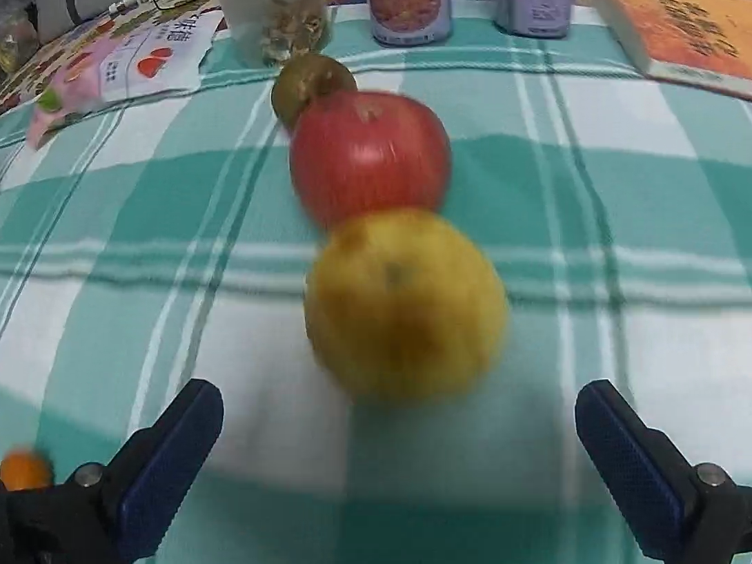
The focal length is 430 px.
In this photo, which edge of the yellow-green fruit seen at (407,308) faces toward the orange book: left or right?
right
To reach the orange book from the image centre, should the gripper move away from or towards the image's right edge?
towards
First claim: the orange book is closer to the camera than the yellow-green fruit seen at (407,308). Second claim: the yellow-green fruit seen at (407,308) is closer to the camera than the orange book. Which should be rejected, the first claim or the second claim?
the first claim
